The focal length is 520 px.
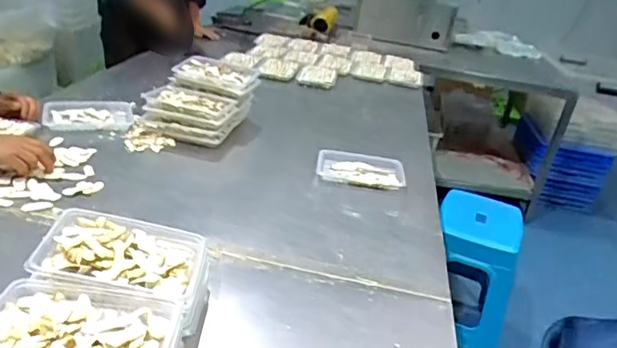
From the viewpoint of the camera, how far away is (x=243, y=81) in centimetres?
137.8

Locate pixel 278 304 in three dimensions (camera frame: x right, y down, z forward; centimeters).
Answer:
(-4.5, 19.6, 77.8)

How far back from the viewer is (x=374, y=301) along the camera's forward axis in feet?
2.687

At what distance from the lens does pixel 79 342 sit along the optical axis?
0.571m

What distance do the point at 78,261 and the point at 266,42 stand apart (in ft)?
5.534

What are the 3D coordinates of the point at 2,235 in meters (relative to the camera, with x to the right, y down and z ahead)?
(-0.505, 0.101, 0.852)

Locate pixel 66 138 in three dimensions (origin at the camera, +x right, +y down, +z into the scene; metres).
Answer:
(-0.567, -0.083, 1.211)

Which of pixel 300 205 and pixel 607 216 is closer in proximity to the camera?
pixel 300 205

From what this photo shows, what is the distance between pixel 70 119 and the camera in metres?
1.284

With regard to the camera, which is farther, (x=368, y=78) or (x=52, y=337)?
(x=368, y=78)

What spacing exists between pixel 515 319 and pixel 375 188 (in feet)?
3.325

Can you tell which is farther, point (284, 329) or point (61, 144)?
point (61, 144)

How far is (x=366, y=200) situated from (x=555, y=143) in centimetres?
162.3

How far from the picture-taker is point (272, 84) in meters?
1.787

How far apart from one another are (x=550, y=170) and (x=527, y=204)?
19.2 centimetres

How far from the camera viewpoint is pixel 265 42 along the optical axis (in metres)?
2.220

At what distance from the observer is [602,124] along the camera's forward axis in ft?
7.739

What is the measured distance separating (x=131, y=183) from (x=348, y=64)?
4.009 feet

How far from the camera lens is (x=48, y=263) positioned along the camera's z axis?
2.169 feet

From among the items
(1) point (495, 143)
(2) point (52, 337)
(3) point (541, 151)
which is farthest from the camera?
(1) point (495, 143)

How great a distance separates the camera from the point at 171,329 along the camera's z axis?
2.077 feet

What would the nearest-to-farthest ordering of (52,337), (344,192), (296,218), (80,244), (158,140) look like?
(52,337) < (80,244) < (296,218) < (344,192) < (158,140)

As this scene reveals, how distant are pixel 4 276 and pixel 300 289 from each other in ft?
1.436
